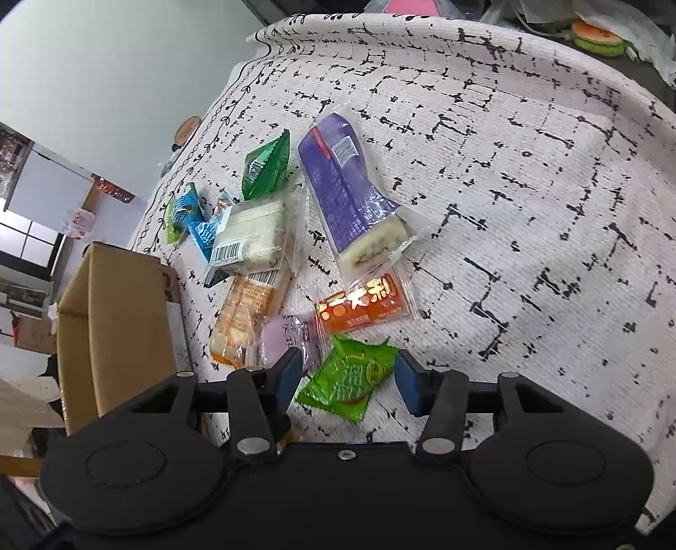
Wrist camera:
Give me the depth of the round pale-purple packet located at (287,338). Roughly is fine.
18 cm
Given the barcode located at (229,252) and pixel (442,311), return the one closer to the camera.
pixel (442,311)
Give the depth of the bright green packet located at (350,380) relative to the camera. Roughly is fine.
16 cm
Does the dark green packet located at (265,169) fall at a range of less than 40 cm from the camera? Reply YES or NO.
YES
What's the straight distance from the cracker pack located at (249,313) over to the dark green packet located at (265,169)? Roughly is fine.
10 cm
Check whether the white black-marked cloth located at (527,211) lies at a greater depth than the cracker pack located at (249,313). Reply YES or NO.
NO
